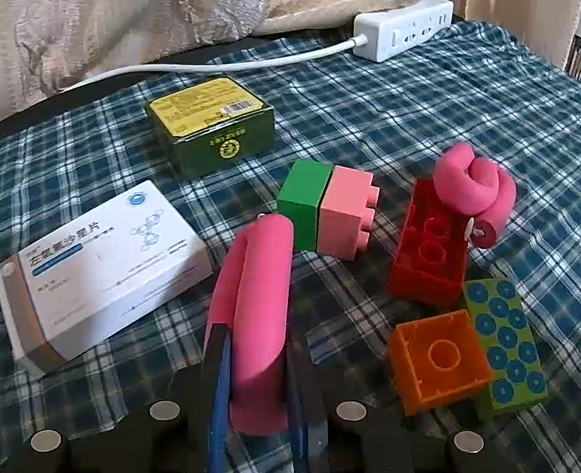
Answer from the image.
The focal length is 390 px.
<question>For this photo, is the spot at pixel x=224, y=237 or the spot at pixel x=239, y=469 closer to the camera?</question>
<answer>The spot at pixel x=239, y=469, it seems.</answer>
<question>Find the distance between the spot at pixel x=529, y=336 and the camera. (in cm)</question>
<answer>Roughly 14.0 centimetres.</answer>
<question>What's the distance between the spot at pixel x=239, y=469 and the spot at pixel x=237, y=205? (in cm)</question>
<answer>About 13.9 centimetres.</answer>
<question>I'm trying to figure out how much farther back the spot at pixel x=237, y=205 is than the spot at pixel x=302, y=364. Any idea? (in cm)</question>
<answer>11.6 centimetres behind.</answer>
<question>How far does the camera sit from the spot at pixel x=180, y=112? (in cm)</question>
<answer>Roughly 22.5 centimetres from the viewpoint.</answer>
<question>Depth of the spot at pixel x=4, y=38 from the viewer? (in cm)</question>
<answer>It's roughly 24.4 centimetres from the lens.</answer>
